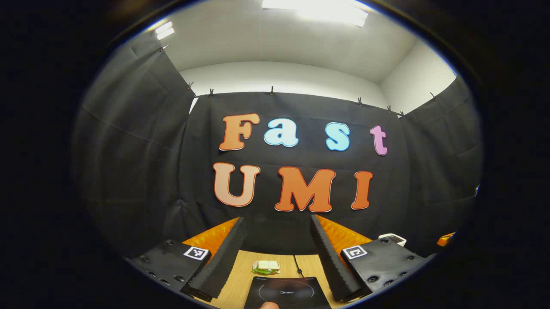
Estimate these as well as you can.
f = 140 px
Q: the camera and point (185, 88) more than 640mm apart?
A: yes
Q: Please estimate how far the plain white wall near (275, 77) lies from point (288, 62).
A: 636mm
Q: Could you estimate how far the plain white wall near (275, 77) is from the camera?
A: 1948mm
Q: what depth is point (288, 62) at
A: 2084mm
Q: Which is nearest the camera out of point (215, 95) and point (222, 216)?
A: point (222, 216)
